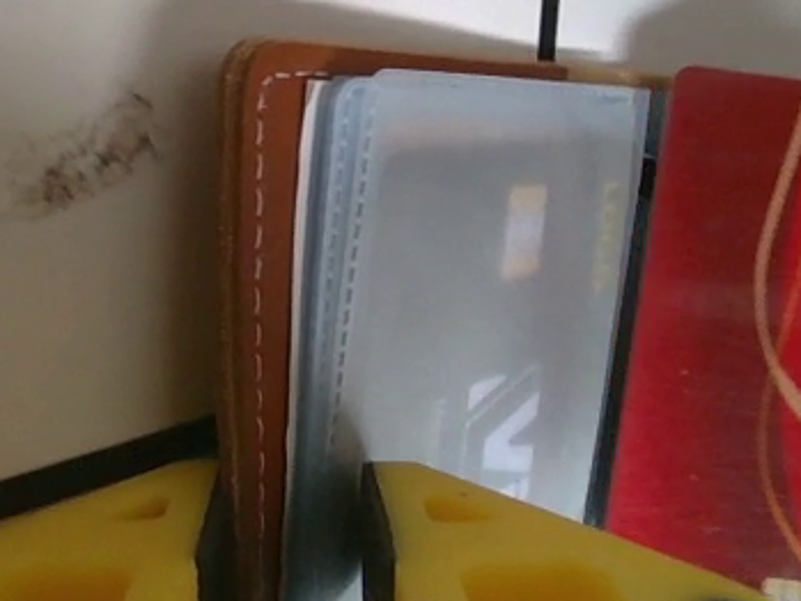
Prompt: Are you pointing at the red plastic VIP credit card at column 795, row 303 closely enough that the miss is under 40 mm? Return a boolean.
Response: False

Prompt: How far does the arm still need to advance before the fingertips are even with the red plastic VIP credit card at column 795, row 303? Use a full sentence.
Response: Moving straight along its axis, the tool tip reaches the level of the red plastic VIP credit card at column 795, row 303 after 3.4 cm.

